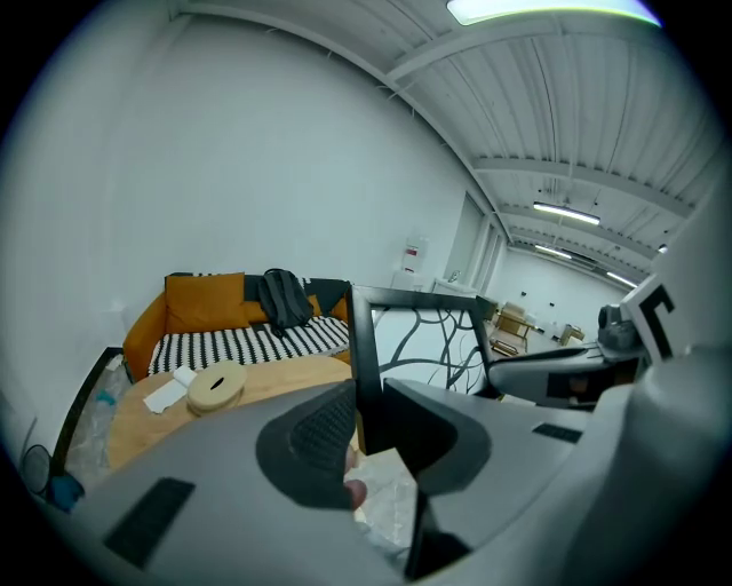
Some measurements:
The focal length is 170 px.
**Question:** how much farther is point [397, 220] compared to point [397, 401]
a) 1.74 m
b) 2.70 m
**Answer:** a

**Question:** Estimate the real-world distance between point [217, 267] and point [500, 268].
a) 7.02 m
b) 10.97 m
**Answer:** a

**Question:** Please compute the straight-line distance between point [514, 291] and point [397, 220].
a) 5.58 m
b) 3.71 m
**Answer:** a

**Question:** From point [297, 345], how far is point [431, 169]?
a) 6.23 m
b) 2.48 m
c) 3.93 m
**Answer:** b

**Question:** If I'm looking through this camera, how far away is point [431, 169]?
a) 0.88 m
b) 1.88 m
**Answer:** b

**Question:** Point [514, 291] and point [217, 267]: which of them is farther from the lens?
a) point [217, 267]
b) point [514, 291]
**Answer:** b

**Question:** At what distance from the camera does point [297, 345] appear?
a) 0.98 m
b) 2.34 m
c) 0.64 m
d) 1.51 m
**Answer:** a

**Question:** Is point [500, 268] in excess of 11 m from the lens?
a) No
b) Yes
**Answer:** a

